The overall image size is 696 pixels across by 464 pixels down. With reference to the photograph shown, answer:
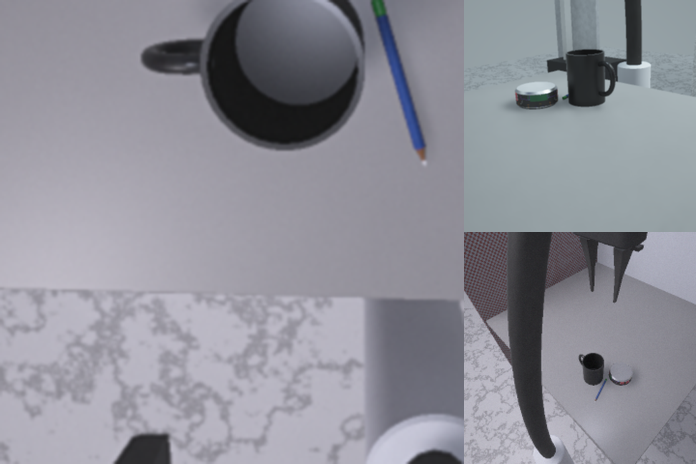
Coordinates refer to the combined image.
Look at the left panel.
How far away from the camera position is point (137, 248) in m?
0.529

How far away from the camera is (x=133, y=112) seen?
0.499 m

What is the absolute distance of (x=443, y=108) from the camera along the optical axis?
0.471 metres

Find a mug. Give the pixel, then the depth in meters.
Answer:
[276,62], 0.473 meters

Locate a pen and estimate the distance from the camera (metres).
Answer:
(399,76), 0.462 metres

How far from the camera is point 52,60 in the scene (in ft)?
1.628
